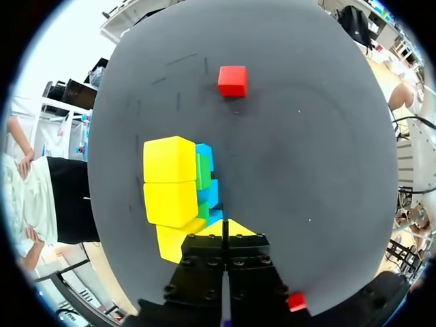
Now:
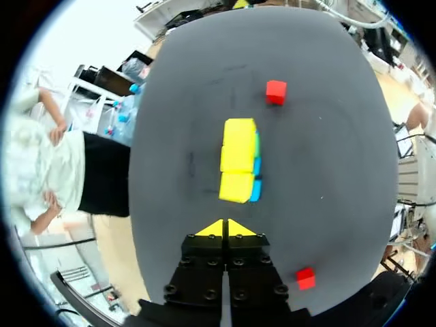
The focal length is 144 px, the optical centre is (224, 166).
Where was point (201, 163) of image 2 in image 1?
hidden
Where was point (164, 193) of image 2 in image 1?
[123, 219]
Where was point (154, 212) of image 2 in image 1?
[120, 240]
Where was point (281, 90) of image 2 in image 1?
[240, 78]
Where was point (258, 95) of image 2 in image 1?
[212, 87]
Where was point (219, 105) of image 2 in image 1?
[165, 108]
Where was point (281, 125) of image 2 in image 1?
[243, 122]
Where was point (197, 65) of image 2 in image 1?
[144, 64]
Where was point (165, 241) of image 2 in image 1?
[139, 269]
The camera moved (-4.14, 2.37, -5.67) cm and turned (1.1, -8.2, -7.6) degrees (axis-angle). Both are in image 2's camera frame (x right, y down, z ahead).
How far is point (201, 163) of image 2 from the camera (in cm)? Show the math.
In image 1: hidden, so can't triangulate
Depth ≈ 26.9 cm
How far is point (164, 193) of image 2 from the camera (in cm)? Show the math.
In image 1: (123, 219)
Lens distortion: too large to triangulate
Depth ≈ 29.5 cm
